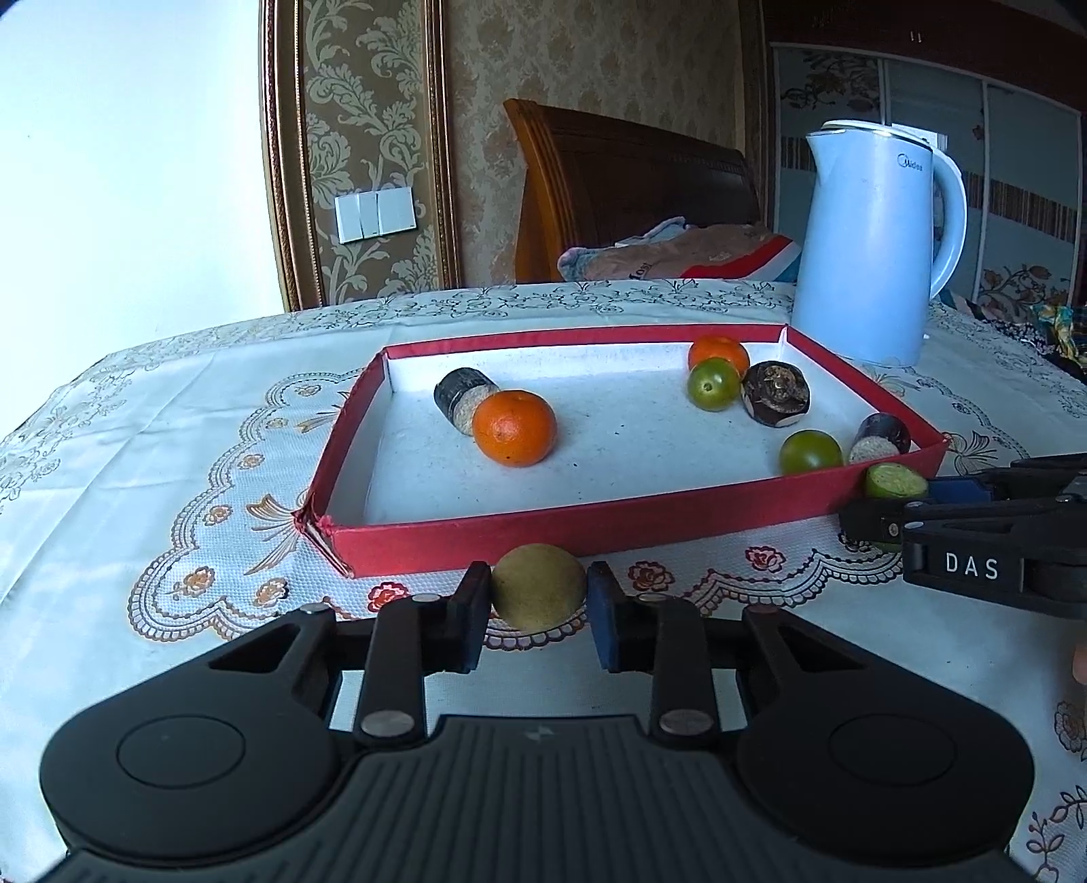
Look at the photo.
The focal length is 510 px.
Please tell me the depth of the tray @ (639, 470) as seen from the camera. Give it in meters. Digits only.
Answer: 0.264
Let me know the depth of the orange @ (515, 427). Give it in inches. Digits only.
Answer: 9.9
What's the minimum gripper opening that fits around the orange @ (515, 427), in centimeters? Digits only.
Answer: 4.3
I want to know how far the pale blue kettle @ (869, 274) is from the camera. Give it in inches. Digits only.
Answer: 14.9
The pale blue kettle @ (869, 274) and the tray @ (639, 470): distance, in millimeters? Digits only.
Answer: 328
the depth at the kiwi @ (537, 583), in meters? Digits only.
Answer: 0.139
